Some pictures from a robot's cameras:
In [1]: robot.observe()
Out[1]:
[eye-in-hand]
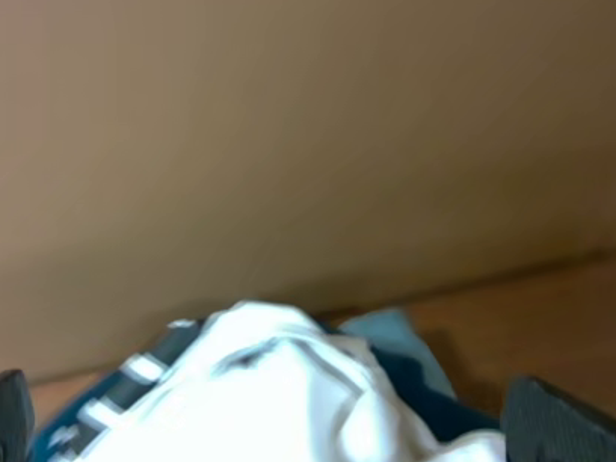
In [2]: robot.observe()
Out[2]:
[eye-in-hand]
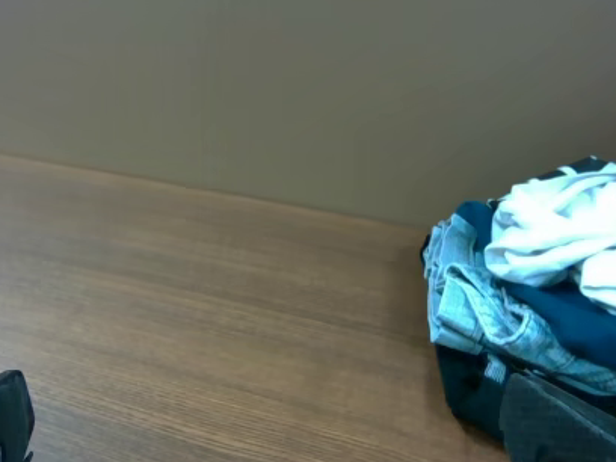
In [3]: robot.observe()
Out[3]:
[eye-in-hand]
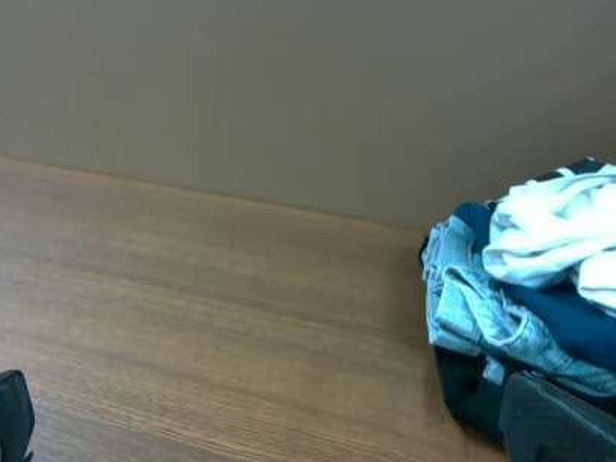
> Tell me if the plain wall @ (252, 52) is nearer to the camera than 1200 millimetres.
Yes
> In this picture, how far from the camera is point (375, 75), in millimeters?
551
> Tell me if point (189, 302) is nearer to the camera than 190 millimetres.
No
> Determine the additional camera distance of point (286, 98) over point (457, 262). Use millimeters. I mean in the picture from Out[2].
127
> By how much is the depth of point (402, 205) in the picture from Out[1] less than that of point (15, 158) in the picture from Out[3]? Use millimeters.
371
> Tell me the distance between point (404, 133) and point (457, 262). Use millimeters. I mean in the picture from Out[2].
189
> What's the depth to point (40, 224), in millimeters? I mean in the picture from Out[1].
252
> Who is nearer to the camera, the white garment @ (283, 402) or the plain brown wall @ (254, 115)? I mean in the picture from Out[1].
white garment
